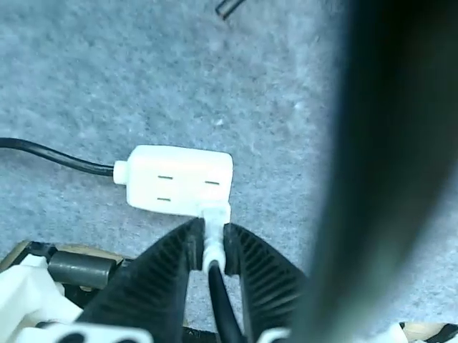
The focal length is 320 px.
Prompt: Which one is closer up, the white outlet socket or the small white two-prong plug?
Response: The small white two-prong plug

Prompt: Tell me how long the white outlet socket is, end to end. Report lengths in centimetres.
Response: 5.8 centimeters

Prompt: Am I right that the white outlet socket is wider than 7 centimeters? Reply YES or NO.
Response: NO

